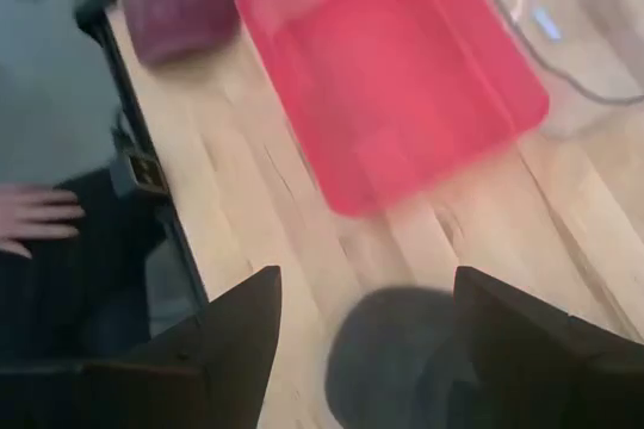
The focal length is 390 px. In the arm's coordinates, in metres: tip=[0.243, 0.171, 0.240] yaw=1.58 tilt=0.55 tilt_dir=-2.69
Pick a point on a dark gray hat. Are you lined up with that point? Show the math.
Dark gray hat: at (404, 356)
Spot straight below the gripper: (418, 272)
Gap right in the image ≈ -0.012 m
Gap up in the image ≈ -0.071 m
Image right, in the arm's axes = (cos(yaw), sin(yaw)) = (cos(1.58), sin(1.58)) = (-0.009, 1.000)
Image up, in the arm's axes = (-sin(yaw), cos(yaw)) = (-1.000, -0.009)
Move = gap right × image right + gap up × image up = -0.012 × (-0.009, 1.000) + (-0.071) × (-1.000, -0.009) = (0.071, -0.011) m
Goal = tip + move = (0.243, 0.171) + (0.071, -0.011) = (0.314, 0.160) m
Distance to move = √(0.071² + (-0.011)²) = 0.072 m
Lined up (within 0.02 m)? 0.072 ≥ 0.02, so no
